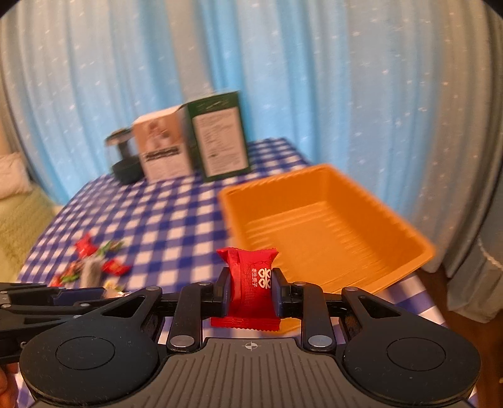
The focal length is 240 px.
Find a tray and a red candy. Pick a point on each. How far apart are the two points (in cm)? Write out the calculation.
Tray: pixel (406, 248), depth: about 25.0 cm
Red candy: pixel (252, 284), depth: about 12.7 cm
Difference across the image: about 19.5 cm
Depth difference = 25.0 - 12.7 = 12.3 cm
Distance = sqrt(difference across the image^2 + depth difference^2) = sqrt(19.5^2 + 12.3^2) = 23.1 cm
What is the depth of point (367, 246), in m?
0.324
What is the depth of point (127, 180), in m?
0.650
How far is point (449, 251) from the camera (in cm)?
94.4
